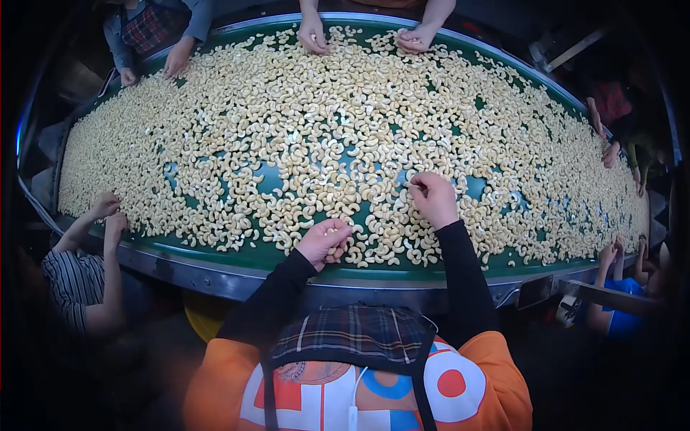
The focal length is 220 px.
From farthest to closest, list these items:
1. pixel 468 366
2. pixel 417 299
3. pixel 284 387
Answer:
pixel 417 299, pixel 468 366, pixel 284 387

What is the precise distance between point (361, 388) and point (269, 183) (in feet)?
1.309

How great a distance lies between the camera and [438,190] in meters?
0.357

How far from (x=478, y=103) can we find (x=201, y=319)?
135.5cm

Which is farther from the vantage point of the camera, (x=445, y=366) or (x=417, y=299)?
(x=417, y=299)

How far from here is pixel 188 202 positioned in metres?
0.430

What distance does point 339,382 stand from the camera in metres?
0.172

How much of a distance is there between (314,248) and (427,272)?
0.249 meters

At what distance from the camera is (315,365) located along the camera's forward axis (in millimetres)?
184

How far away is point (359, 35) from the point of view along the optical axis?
1.452 ft

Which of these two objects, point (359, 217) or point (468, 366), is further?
point (359, 217)

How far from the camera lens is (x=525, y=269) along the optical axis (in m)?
0.445

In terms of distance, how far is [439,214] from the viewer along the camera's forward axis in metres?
0.359

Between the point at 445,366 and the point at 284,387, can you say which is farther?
the point at 445,366

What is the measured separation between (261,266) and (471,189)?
49.2 centimetres

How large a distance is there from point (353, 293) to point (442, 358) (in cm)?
24.2

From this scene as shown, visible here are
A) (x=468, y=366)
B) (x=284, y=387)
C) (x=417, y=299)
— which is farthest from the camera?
(x=417, y=299)

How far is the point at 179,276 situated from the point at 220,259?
0.133 metres

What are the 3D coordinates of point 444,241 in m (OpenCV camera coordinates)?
(0.166, 0.039, 0.366)

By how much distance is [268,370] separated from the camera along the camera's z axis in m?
0.180

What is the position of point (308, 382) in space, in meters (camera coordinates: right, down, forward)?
(-0.040, 0.158, 0.168)

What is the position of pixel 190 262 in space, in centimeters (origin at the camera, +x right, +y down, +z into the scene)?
(-36.5, 9.9, 40.3)

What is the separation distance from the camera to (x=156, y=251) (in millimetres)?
407
